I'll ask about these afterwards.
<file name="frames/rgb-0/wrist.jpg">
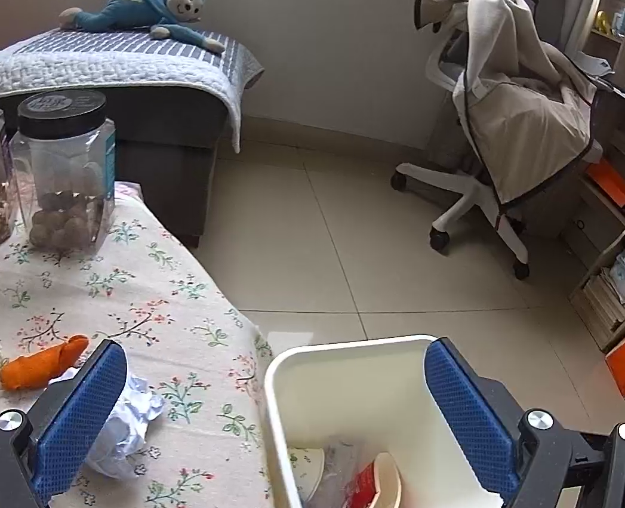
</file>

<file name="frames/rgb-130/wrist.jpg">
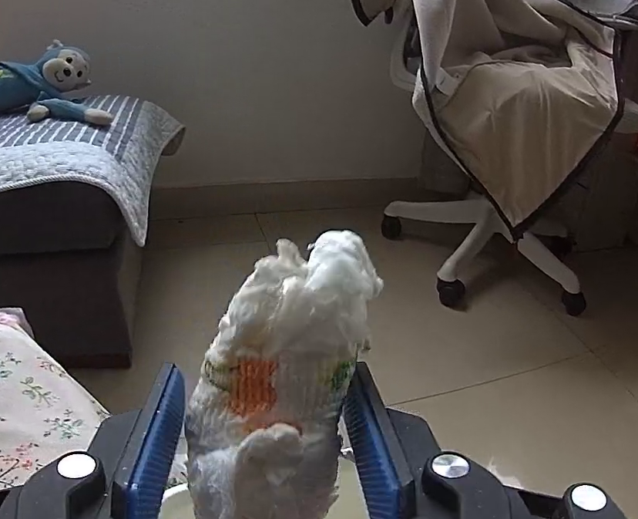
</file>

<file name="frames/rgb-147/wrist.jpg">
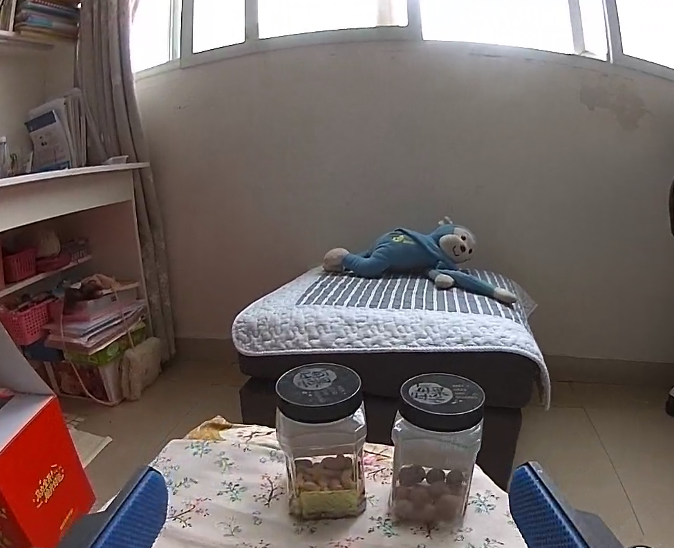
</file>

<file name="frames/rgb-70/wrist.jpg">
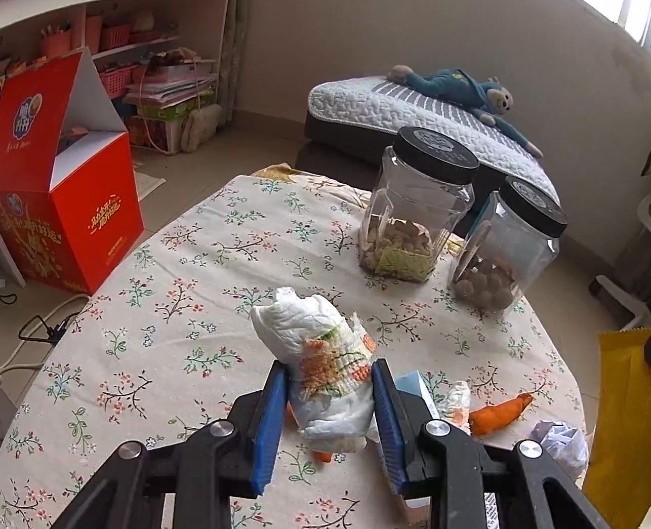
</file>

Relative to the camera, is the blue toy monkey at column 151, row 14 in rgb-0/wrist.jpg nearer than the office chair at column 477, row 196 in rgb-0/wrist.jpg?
Yes
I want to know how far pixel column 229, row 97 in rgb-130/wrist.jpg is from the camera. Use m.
1.172 m, roughly.
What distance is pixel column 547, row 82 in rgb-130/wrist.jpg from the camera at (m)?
About 0.723 m.
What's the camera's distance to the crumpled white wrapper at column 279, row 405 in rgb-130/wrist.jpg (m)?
Roughly 0.098 m.
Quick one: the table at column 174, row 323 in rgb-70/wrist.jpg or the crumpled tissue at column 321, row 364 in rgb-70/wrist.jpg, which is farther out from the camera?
The table is more distant.
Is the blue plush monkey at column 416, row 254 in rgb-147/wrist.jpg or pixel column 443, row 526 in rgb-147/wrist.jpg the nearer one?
Pixel column 443, row 526 in rgb-147/wrist.jpg is closer to the camera.
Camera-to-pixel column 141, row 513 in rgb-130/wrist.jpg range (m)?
I'd say 0.071 m.
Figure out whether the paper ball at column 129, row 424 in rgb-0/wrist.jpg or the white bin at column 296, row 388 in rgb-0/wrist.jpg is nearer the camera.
I'd say the paper ball.
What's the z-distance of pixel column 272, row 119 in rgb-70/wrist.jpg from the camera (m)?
About 1.210 m from the camera.
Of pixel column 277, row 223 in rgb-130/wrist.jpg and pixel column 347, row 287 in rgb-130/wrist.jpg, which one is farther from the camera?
Pixel column 277, row 223 in rgb-130/wrist.jpg.
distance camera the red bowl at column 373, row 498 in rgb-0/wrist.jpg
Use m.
Maybe 0.392 m.
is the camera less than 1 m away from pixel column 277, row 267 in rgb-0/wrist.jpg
Yes
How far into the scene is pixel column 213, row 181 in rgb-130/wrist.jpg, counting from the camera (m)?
1.271 m.
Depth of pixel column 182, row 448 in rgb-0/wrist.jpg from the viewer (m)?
Looks like 0.235 m.
